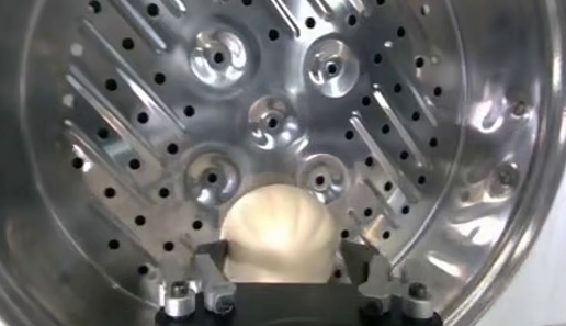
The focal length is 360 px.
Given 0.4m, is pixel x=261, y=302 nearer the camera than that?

yes

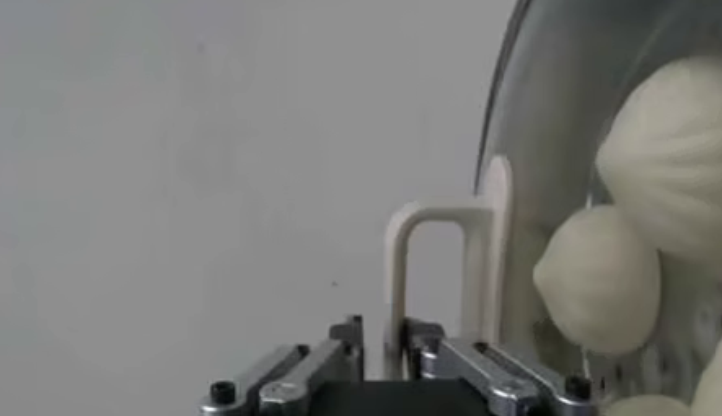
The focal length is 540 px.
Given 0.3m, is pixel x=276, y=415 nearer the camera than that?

yes

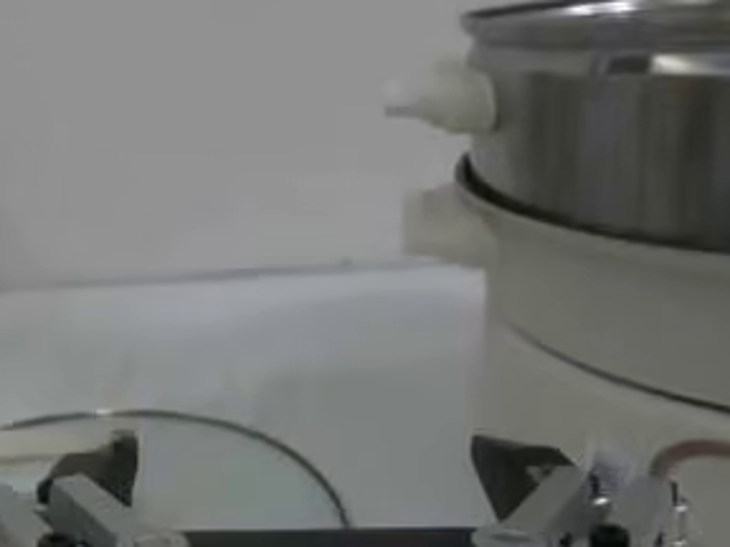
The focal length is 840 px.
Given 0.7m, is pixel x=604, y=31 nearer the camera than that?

yes

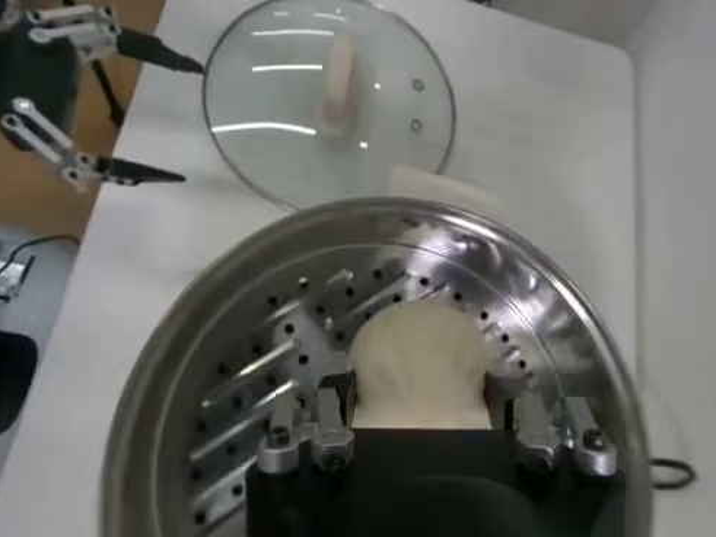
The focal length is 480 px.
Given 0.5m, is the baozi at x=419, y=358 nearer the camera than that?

yes

